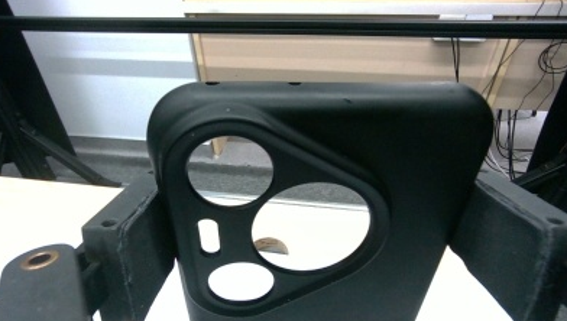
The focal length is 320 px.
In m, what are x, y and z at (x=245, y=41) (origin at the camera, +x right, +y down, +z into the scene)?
(-0.155, -0.484, 1.268)

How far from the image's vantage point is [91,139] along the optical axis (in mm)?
1665

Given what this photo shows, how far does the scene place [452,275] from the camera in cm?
31.1

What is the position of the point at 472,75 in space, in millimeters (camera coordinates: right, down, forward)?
(721, -323, 1183)

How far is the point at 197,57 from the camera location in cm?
132.2

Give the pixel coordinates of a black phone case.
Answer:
(327, 201)

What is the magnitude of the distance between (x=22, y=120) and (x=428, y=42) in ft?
5.405

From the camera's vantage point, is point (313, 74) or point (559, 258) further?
point (313, 74)

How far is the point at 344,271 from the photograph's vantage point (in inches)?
3.43

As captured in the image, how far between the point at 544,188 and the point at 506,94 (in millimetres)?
381

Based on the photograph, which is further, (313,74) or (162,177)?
(313,74)

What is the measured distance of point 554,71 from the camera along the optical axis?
3.681 feet

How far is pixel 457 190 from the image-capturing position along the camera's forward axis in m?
0.078

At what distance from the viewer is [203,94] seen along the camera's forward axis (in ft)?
0.228

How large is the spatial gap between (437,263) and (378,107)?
5.1 cm

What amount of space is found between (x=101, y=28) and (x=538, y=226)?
3.899ft

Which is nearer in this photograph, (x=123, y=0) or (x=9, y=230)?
(x=9, y=230)

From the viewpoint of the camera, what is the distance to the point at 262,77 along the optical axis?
1.353 metres
